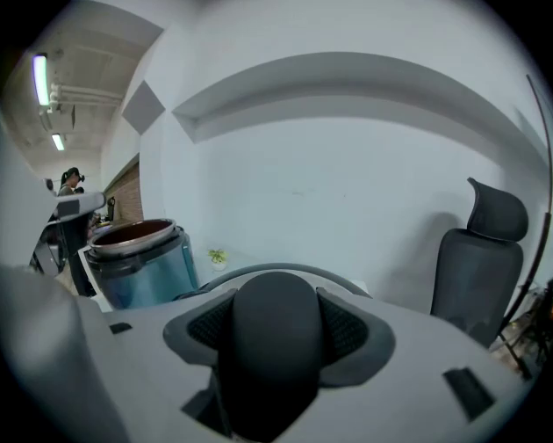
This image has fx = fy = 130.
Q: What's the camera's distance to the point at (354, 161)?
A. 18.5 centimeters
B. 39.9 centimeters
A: B.
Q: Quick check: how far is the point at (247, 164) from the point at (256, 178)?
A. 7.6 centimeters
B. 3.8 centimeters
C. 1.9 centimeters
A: A.
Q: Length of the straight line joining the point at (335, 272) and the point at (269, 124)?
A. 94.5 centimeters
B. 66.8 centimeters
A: B.
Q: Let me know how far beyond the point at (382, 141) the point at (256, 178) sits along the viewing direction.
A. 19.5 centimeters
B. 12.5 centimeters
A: A.
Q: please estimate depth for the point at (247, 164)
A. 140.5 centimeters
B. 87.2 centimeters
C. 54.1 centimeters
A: C.
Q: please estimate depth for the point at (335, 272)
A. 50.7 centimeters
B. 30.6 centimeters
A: A.
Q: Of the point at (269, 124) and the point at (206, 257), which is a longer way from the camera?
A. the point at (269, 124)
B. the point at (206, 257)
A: B.
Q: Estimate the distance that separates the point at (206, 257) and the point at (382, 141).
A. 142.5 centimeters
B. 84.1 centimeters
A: B.
